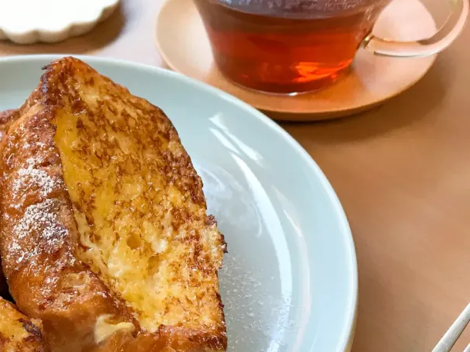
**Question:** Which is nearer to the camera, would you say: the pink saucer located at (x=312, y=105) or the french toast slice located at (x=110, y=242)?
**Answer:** The nearer one is the french toast slice.

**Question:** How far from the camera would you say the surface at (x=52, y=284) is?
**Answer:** Around 34.3 cm.

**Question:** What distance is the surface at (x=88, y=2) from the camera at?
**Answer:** The depth is 51.7 cm.

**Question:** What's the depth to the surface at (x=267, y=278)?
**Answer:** The camera is 37.7 cm from the surface at (x=267, y=278).

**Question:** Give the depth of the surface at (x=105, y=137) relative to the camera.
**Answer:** About 39.8 cm from the camera.

